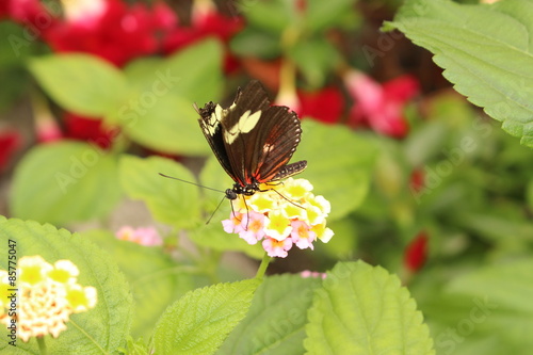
Operator: What's the range from the camera to the spot at pixel <458, 261>? A rough figure will do.
Robot: About 50 centimetres.
Operator: Depth of the spot at pixel <7, 42> from the viewer? A rough figure will do.
Robot: About 52 centimetres.
Operator: Find the real distance, not the image one, between the blurred red flower at <205, 30> and the large green leaf at <171, 98>. A rough figure will do.
Robot: About 7 centimetres.
